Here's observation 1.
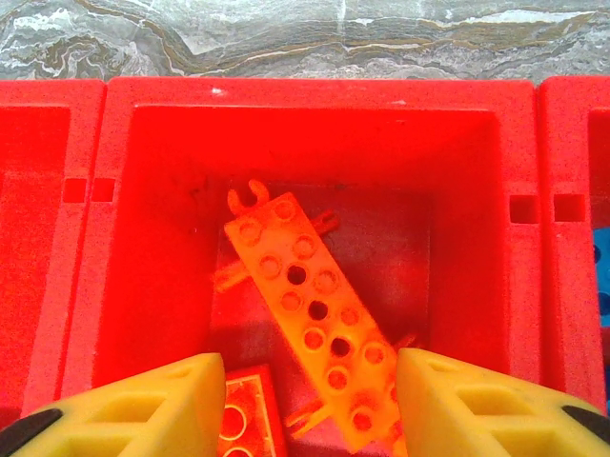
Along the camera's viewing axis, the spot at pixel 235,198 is 169 mm out.
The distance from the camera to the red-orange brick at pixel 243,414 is 141 mm.
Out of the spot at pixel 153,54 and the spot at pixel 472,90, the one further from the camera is the spot at pixel 153,54.
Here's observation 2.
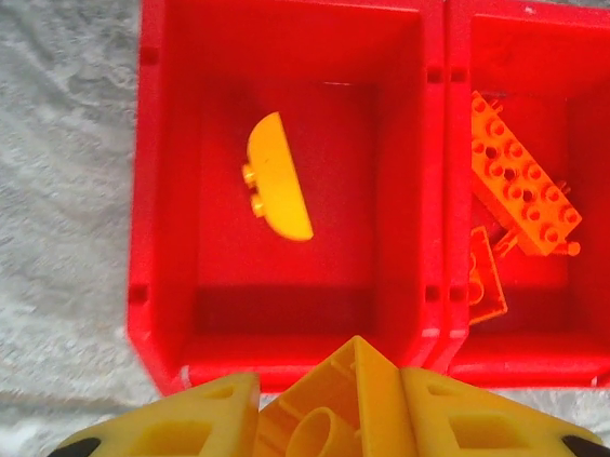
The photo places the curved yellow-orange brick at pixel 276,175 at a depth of 206 mm.
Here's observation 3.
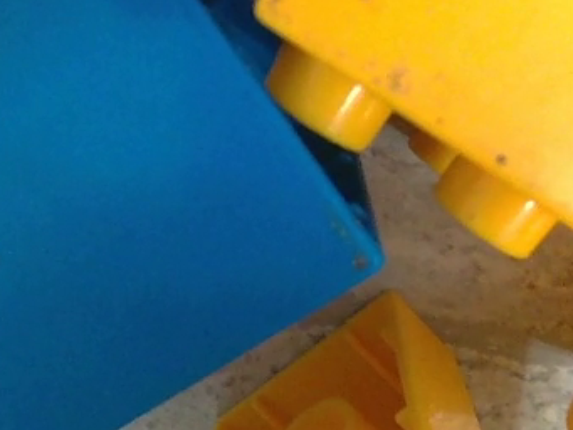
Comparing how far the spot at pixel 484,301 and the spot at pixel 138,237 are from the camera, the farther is the spot at pixel 484,301.
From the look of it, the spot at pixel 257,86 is 43 mm from the camera.
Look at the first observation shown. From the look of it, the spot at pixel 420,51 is 182 mm from the camera.
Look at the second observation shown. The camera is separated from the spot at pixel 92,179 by 235 mm.
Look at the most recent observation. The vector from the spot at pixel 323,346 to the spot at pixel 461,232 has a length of 22 mm.
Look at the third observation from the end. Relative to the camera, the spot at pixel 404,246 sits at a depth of 166 mm.
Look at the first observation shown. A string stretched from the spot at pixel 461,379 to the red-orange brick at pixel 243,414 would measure 96 mm.
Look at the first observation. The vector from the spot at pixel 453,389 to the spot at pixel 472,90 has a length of 73 mm.
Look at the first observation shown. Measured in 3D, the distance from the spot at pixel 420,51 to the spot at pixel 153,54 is 141 mm.
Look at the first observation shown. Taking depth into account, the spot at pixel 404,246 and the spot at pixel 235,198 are 79 mm apart.
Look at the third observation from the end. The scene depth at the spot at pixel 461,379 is 73 mm.
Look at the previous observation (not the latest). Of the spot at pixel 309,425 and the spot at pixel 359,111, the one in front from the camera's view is the spot at pixel 309,425.
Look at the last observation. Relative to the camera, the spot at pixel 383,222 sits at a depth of 80 mm.
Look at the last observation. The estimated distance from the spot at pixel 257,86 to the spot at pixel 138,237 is 14 mm.
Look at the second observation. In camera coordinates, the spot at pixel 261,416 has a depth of 87 mm.
